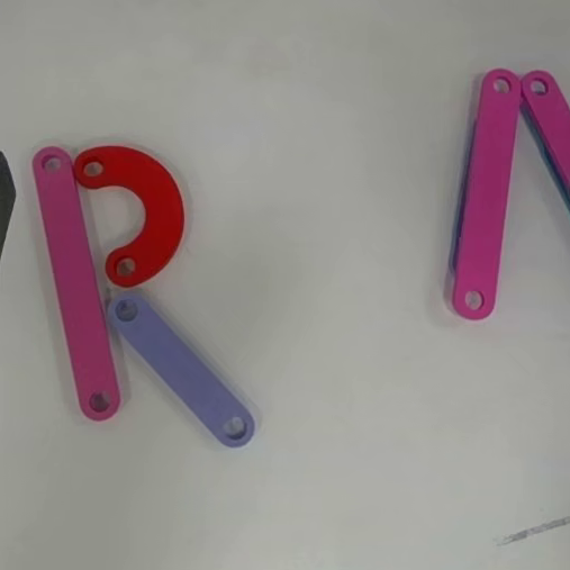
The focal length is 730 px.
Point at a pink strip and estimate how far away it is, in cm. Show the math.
Location: (66, 240)
Opposite edges: (50, 148), (103, 419)
Size in pixels = sqrt((103 - 50)**2 + (419 - 148)**2) = 276 px
Real size ~ 13.1 cm
Distance = focal length * real size / size in pixels = 730 * 13.1 / 276 = 34.6 cm
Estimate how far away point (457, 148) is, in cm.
37.7
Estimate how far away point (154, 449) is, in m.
0.322
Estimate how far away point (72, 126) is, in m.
0.363
